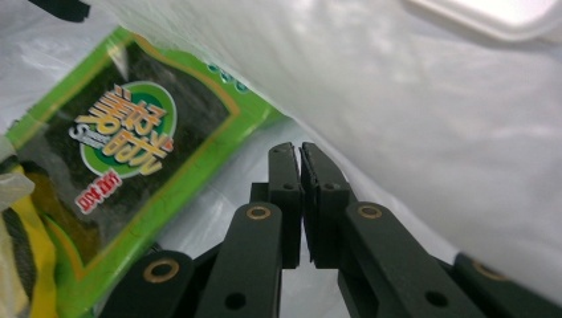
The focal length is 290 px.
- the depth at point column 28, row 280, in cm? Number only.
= 11.1
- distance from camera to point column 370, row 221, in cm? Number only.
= 6.8
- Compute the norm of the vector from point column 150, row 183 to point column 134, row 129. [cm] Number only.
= 3.1
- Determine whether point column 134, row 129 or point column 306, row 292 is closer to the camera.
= point column 306, row 292
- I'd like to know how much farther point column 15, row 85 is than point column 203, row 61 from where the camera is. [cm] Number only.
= 4.9
